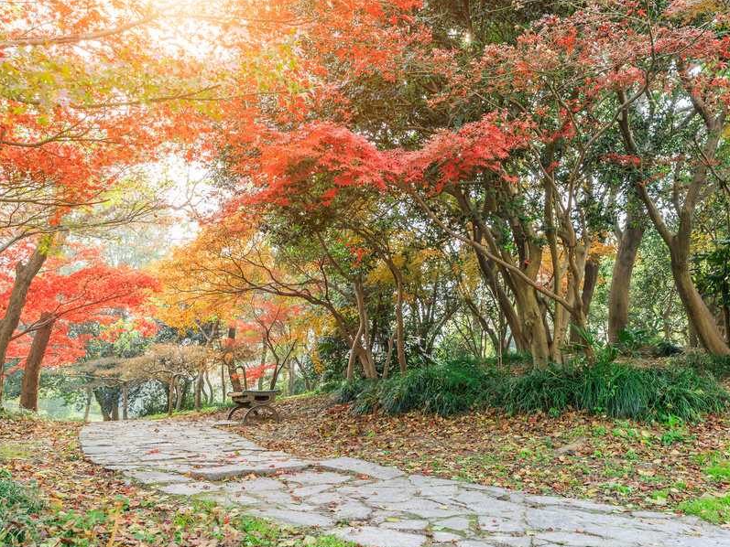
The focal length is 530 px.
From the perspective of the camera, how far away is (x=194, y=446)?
20.2 ft

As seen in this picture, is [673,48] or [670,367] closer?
[673,48]

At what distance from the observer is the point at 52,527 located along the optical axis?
2718mm

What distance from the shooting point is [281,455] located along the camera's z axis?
5.63 metres

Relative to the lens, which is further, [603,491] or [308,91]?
[308,91]

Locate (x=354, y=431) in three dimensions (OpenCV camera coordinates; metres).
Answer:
(-0.14, 2.19, 7.33)

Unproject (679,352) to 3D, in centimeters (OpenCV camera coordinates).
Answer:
(514, 129, 847)

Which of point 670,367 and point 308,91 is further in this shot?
point 670,367

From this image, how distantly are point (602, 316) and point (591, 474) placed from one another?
11998mm

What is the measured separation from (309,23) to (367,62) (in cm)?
81

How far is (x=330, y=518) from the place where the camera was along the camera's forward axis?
332 centimetres

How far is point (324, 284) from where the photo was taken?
1051cm

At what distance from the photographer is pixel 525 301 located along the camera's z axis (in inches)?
301

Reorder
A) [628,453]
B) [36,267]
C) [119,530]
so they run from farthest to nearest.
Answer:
[36,267] → [628,453] → [119,530]

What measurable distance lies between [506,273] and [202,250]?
5.67 metres

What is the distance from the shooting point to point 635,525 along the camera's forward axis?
130 inches

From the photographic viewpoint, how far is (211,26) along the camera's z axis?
16.1 feet

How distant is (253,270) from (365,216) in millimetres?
3482

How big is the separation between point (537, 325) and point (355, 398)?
10.8 ft

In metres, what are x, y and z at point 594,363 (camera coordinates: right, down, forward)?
(2.92, 1.15, 6.62)

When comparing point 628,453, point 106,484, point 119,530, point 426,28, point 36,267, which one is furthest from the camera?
point 36,267

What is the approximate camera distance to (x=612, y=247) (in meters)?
11.7

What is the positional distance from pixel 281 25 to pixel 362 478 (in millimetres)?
4670
